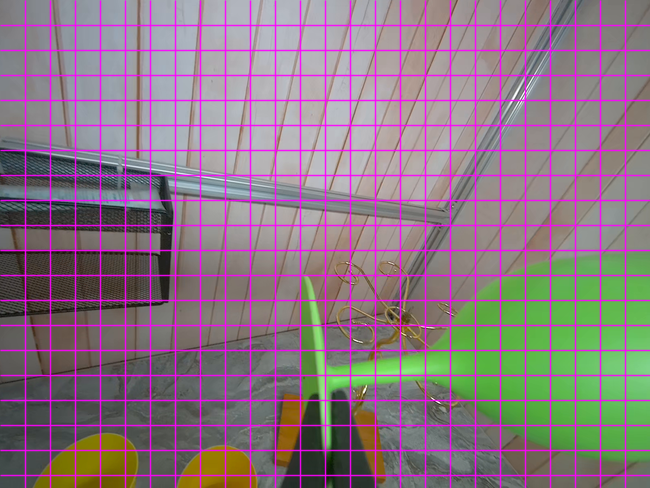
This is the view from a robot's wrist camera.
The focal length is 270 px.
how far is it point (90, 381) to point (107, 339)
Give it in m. 0.069 m
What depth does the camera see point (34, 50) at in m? 0.311 m
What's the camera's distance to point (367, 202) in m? 0.617 m
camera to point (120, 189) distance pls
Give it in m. 0.343 m
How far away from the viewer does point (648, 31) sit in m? 0.535 m
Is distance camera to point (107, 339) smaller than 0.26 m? no
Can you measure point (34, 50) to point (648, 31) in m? 0.990 m
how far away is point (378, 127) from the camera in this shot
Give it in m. 0.589 m
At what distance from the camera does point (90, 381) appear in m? 0.488 m
